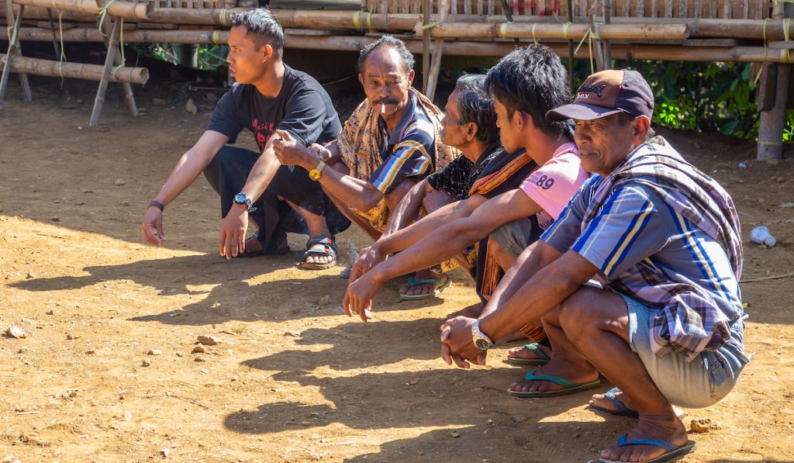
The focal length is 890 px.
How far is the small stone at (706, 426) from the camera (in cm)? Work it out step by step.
Edge pixels: (689, 427), (720, 427)
Actual size ≈ 9.4 cm
Size in the image = 720 − 689 = 31 px
Distance from the camera = focal length × actual size / size in the image = 890 × 9.4 / 31 = 269.9 cm
